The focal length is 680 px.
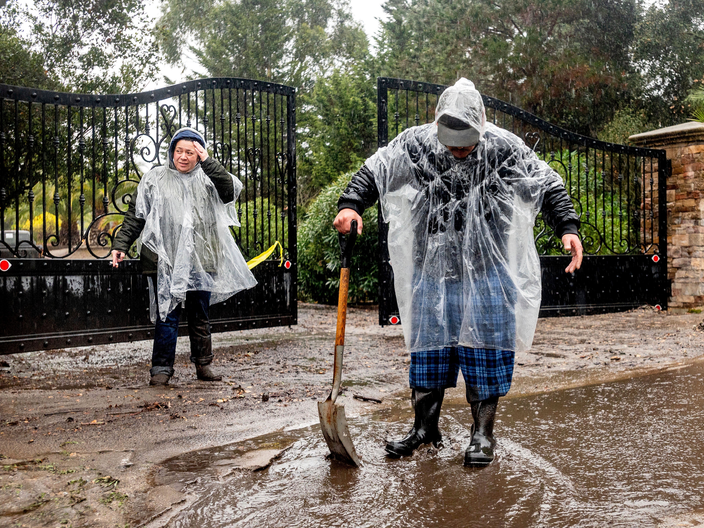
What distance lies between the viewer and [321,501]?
2461 mm

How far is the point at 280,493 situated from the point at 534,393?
239 centimetres

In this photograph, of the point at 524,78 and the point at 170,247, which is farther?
the point at 524,78

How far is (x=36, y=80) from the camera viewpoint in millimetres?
14285

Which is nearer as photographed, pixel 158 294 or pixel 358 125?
pixel 158 294

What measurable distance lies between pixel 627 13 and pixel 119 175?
692 inches

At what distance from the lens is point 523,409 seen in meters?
3.98

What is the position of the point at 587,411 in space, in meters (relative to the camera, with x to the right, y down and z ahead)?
(1.33, 0.83, 3.88)

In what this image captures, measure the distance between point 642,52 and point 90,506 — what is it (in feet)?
73.9

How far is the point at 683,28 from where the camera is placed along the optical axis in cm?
2099

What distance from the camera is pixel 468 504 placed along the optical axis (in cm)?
242

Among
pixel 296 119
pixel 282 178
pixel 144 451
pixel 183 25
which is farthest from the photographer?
pixel 183 25

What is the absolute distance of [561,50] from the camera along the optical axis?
69.4 ft

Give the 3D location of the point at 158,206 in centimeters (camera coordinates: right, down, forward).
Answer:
(-131, -39, 460)

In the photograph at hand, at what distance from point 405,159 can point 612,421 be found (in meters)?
1.77

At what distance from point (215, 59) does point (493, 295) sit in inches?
1228

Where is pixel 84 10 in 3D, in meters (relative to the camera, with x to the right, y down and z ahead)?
(-6.15, -5.82, 15.58)

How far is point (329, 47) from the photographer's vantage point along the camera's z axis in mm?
32924

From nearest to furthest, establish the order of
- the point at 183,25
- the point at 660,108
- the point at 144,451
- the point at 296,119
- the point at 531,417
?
the point at 144,451
the point at 531,417
the point at 660,108
the point at 296,119
the point at 183,25

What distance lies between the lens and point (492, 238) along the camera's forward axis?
10.4ft

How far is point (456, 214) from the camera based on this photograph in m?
3.18

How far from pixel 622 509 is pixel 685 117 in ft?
68.7

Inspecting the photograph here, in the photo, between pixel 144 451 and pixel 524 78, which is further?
pixel 524 78
